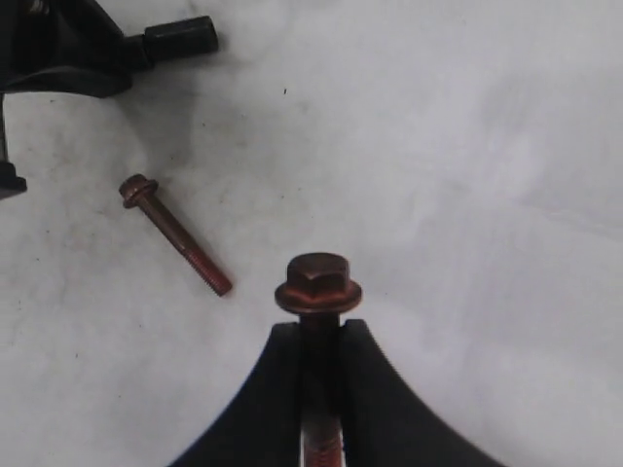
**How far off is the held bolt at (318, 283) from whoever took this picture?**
Looks like 97 millimeters.

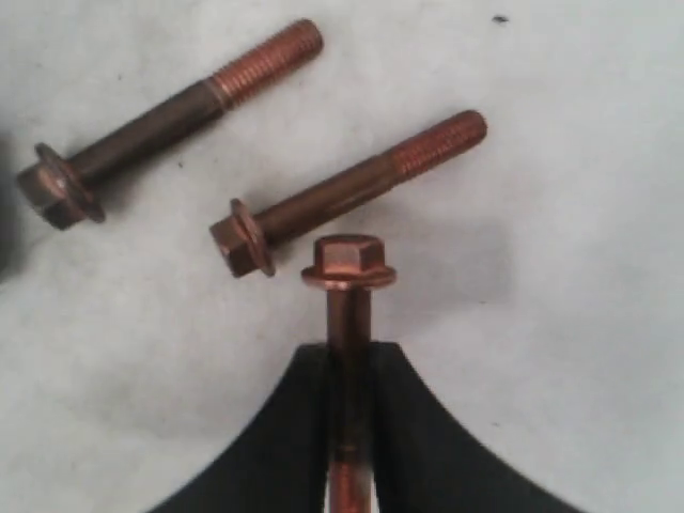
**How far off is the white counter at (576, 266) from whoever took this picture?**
Looks like 139 millimeters.

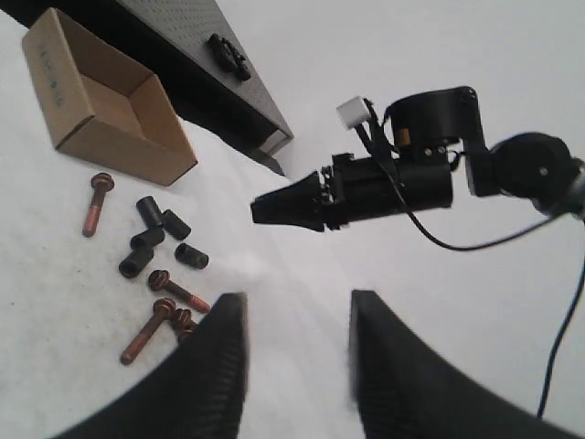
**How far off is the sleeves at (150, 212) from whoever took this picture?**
Looks like 449 millimeters.

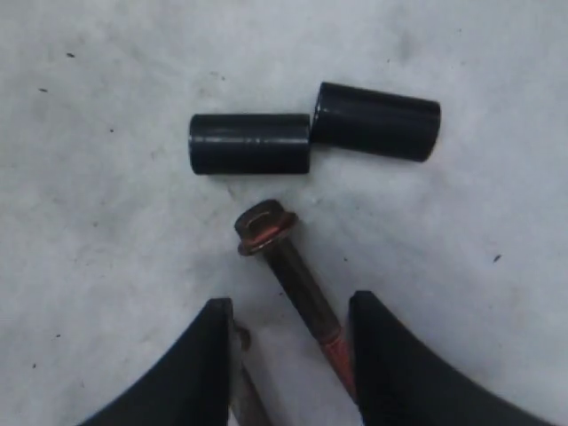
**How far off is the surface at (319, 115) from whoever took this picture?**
Looks like 110 millimeters.

